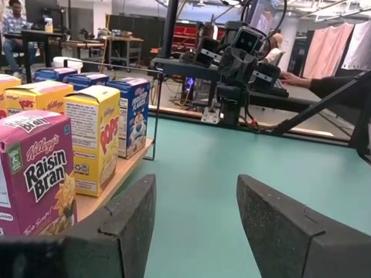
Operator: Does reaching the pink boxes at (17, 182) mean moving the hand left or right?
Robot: left
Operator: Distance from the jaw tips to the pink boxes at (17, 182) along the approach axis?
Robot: ~4.5cm
